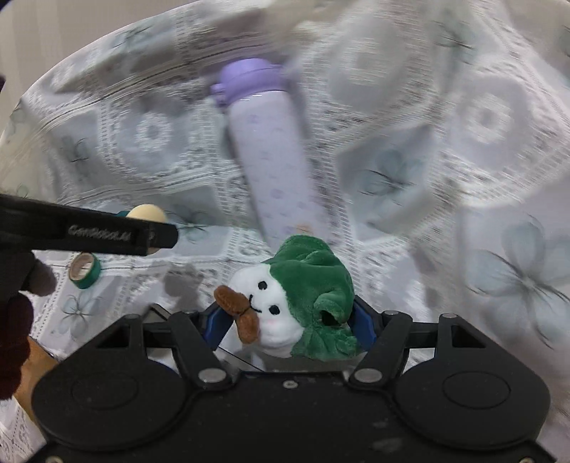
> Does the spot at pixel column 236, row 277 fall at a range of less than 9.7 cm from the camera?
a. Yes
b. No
b
